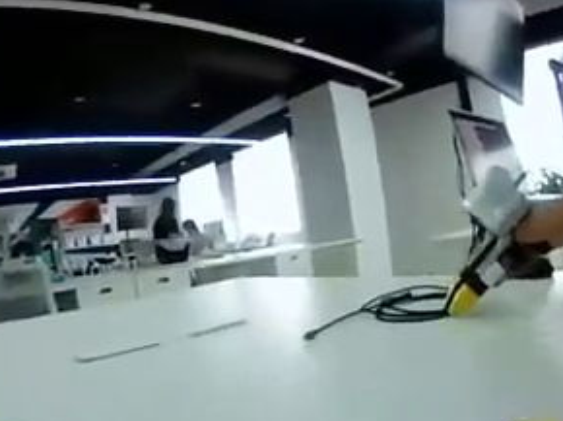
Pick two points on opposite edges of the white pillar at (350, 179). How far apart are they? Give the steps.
Actual span: about 98.0 cm
Opposite edges: (300, 187), (379, 176)
Apparent span = sqrt((379 - 300)^2 + (187 - 176)^2) = 80 px
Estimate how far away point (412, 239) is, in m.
5.121
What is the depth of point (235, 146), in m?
6.283
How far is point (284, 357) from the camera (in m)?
0.465
